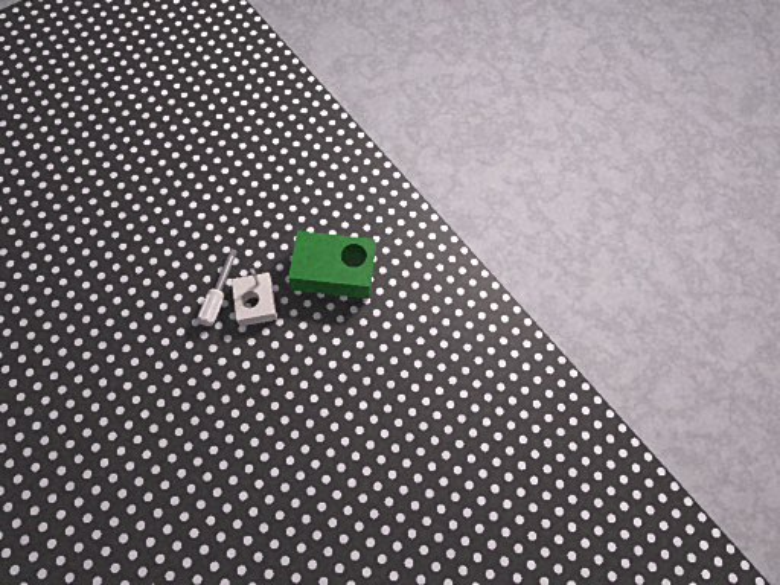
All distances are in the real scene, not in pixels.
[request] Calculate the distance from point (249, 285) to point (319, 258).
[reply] 10.3 cm
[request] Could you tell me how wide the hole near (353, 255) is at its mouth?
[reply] 3.6 cm
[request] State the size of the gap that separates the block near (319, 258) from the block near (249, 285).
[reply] 2.7 cm
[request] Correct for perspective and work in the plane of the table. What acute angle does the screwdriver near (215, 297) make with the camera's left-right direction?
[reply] 75 degrees
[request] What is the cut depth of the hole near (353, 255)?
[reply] 2.6 cm
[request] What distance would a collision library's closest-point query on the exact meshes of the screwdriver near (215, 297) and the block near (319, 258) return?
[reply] 8.5 cm
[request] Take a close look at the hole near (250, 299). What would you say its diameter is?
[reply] 2.5 cm
